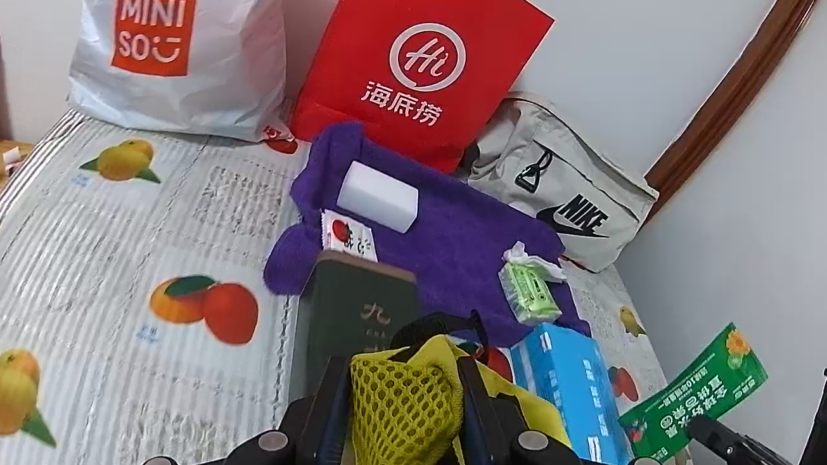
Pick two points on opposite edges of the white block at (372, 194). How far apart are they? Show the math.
Physical size: about 8.1 cm
Opposite edges: (343, 183), (417, 211)
Size in the image = sqrt((417 - 343)^2 + (211 - 183)^2) = 79 px
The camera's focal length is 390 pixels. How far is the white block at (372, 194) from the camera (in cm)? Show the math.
Depth = focal length * physical size / size in the image = 390 * 8.1 / 79 = 40.0 cm
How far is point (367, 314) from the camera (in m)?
0.248
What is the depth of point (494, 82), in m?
0.414
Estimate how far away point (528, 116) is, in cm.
47.1
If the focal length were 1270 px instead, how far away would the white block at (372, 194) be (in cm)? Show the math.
Depth = focal length * physical size / size in the image = 1270 * 8.1 / 79 = 130.2 cm
